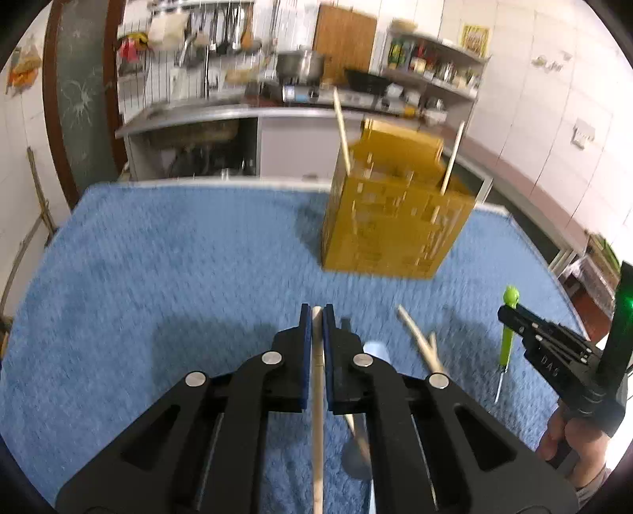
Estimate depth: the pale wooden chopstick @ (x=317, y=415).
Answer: 9.6 cm
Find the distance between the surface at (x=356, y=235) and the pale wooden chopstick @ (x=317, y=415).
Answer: 18.8 cm
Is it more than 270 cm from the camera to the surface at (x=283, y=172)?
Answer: No
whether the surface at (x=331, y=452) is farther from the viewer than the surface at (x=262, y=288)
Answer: No
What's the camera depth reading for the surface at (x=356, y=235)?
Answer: 25.4 cm
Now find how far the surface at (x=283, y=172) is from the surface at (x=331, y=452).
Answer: 116.2 cm
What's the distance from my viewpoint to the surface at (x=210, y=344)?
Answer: 20.1 cm
